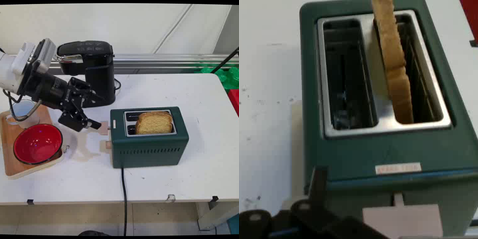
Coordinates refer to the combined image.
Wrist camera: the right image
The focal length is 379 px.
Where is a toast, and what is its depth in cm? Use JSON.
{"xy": [392, 66], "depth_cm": 27.4}
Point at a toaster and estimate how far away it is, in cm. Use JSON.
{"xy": [468, 153], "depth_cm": 25.6}
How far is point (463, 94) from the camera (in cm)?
49.6
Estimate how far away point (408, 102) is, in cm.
28.6
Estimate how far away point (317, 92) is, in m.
0.295
